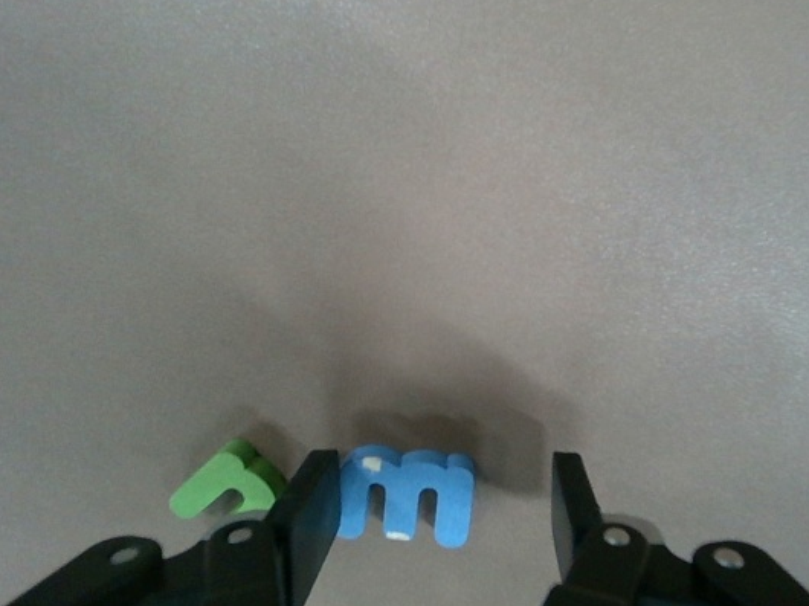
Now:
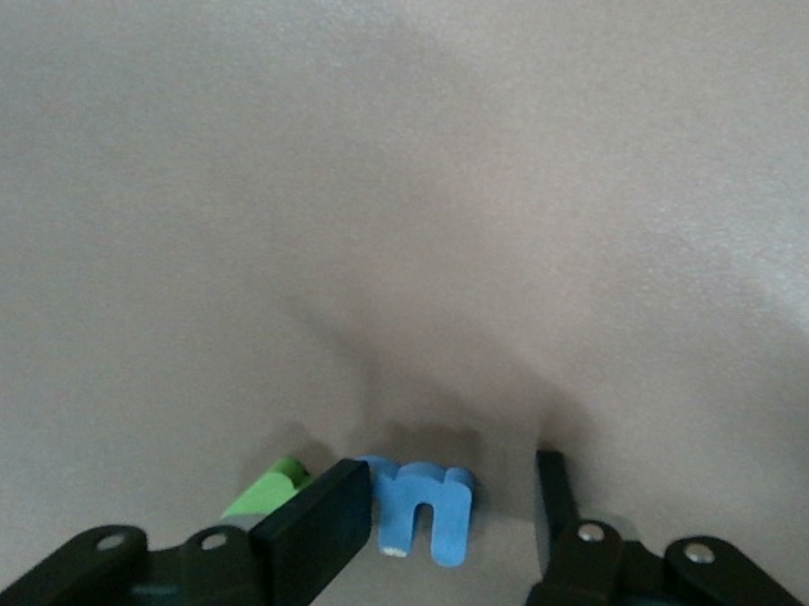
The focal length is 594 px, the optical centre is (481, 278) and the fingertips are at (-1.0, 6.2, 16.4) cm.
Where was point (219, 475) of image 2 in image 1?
[159, 459]
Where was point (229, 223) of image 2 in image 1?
[153, 205]
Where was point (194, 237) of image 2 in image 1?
[117, 220]
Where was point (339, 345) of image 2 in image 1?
[288, 329]
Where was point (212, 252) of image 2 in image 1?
[137, 235]
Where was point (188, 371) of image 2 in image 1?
[120, 356]
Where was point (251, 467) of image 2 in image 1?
[197, 450]
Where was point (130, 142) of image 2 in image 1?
[45, 126]
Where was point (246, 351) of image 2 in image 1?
[182, 334]
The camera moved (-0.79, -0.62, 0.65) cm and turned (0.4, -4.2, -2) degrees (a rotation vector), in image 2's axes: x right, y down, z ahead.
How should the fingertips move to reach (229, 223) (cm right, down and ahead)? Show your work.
Match in image 1: (153, 205)
Lens distortion: small
Without the rotation = (153, 205) rotated by (-0.4, 4.2, 2) degrees = (210, 202)
Shift in y = 202 - 223 = -21 px
Pixels from centre = 202 - 278 = -76 px
Depth = (focal length × move down - pixels from centre × move ahead) / shift = (594 × (-0.62) - (-76) × 0.65) / (-21) = (-368.28 - (-49.4)) / (-21) = -318.88 / (-21) = 15.2 cm
Right of the camera = (x - centre x) × depth / focal length = (229 - 481) × 15.2 / 594 = -6.4 cm
Down from the camera = (y - centre y) × depth / focal length = (223 - 278) × 15.2 / 594 = -1.4 cm
From the fingertips = (right, down, depth) - fingertips = (-6.4, -1.4, 15.2) - (-1.0, 6.2, 16.4) = (-5.4, -7.6, -1.2) cm
Would the fingertips close on that exact spot? no
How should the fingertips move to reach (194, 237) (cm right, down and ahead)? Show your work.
Match in image 1: (117, 220)
Lens distortion: small
Without the rotation = (117, 220) rotated by (-0.4, 4.2, 2) degrees = (177, 215)
Shift in y = 215 - 237 = -22 px
Pixels from centre = 215 - 278 = -63 px
Depth = (focal length × move down - pixels from centre × move ahead) / shift = (594 × (-0.62) - (-63) × 0.65) / (-22) = (-368.28 - (-40.95)) / (-22) = -327.33 / (-22) = 14.9 cm
Right of the camera = (x - centre x) × depth / focal length = (194 - 481) × 14.9 / 594 = -7.2 cm
Down from the camera = (y - centre y) × depth / focal length = (237 - 278) × 14.9 / 594 = -1.0 cm
From the fingertips = (right, down, depth) - fingertips = (-7.2, -1.0, 14.9) - (-1.0, 6.2, 16.4) = (-6.2, -7.2, -1.5) cm
Would the fingertips close on that exact spot? no
